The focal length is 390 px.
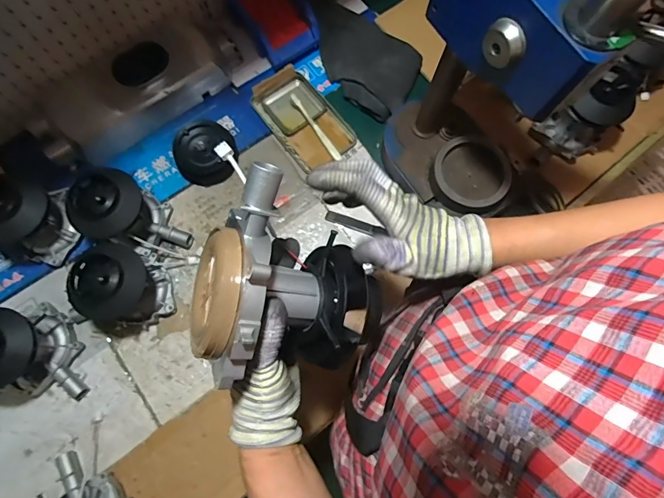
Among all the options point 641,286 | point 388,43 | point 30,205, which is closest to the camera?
point 641,286

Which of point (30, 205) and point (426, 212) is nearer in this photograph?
point (426, 212)

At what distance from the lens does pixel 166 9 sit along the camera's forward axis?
720 mm

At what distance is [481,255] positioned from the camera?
33.8cm

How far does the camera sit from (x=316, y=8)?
29.43 inches

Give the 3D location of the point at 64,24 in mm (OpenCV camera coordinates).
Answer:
(-426, -359, 626)

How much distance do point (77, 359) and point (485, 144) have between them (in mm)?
762

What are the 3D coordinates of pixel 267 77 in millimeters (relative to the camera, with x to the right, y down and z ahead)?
(-125, -335, 766)

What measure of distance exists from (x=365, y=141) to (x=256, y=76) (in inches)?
10.09

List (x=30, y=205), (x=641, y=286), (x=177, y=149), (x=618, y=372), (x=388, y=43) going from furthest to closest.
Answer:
(x=388, y=43)
(x=177, y=149)
(x=30, y=205)
(x=641, y=286)
(x=618, y=372)

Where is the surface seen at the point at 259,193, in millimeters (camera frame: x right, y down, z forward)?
(-50, -38, 268)

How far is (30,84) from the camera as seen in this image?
663 millimetres

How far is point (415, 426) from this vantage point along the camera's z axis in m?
0.207

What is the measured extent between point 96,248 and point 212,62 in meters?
0.401

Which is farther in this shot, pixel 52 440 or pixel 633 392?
pixel 52 440

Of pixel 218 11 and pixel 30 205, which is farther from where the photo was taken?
pixel 218 11

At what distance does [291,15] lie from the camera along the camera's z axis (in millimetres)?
750

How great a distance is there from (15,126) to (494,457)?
884 mm

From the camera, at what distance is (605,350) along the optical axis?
0.176 metres

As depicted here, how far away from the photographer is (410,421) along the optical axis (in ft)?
0.698

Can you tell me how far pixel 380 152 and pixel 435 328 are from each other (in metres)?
0.532

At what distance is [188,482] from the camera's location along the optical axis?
1.930 ft

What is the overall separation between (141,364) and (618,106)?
0.867 metres
